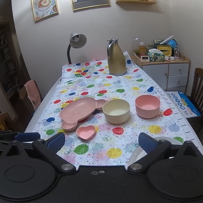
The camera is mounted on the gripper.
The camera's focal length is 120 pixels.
Quick one: depth of the glossy white plate seen at (137,153)? I need it in cm. A rough figure will do. Use a full sentence.
=> The glossy white plate seen at (137,153) appears at a camera distance of 30 centimeters.
Quick one: depth of pixel (13,84)? I need it in cm. A rough figure will do. Use a full sentence.
=> Pixel (13,84) appears at a camera distance of 274 centimeters.
Quick one: depth of pixel (60,49)? I need it in cm. A rough figure will do. Use a full sentence.
=> Pixel (60,49) appears at a camera distance of 114 centimeters.
Quick one: depth of pixel (99,34)? I need it in cm. A rough figure will do. Use a full sentence.
=> Pixel (99,34) appears at a camera distance of 109 centimeters.
